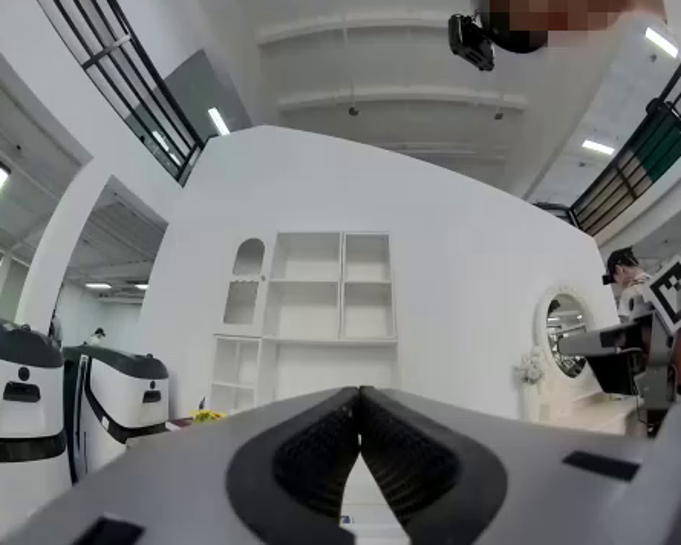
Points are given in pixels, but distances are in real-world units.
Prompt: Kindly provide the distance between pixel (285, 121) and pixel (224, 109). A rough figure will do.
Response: 1.7 meters.

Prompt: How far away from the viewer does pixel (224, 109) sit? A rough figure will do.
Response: 3.6 meters.

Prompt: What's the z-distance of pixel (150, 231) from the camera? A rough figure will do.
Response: 2.5 meters.

